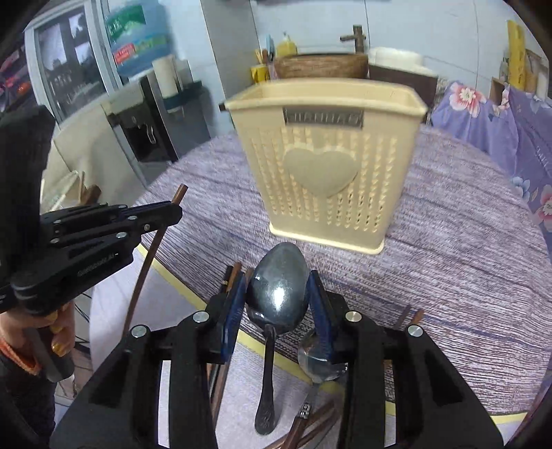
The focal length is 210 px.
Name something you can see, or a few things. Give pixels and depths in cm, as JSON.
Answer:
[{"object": "metal spoon", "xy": [276, 290], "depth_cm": 11.2}]

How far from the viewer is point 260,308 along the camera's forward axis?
4.32 inches

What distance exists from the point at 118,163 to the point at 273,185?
1.063 metres

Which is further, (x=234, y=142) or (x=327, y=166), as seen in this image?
(x=234, y=142)

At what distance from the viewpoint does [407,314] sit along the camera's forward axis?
0.511 ft

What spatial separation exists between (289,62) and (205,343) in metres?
0.794

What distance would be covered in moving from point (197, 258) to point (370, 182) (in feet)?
0.677

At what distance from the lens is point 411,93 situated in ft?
0.389

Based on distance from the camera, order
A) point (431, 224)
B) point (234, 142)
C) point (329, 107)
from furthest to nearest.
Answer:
point (234, 142) > point (431, 224) > point (329, 107)

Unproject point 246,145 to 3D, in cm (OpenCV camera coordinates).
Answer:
(-2.4, -6.3, 16.5)

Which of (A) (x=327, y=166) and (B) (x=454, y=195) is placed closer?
(A) (x=327, y=166)

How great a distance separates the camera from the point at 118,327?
0.617ft

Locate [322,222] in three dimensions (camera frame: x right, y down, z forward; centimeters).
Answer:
(4.5, 0.0, 20.4)

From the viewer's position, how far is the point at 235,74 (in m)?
0.802

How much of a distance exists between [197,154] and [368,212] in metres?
0.396

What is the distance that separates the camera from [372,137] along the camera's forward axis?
0.118 m

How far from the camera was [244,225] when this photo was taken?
0.878ft

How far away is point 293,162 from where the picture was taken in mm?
160
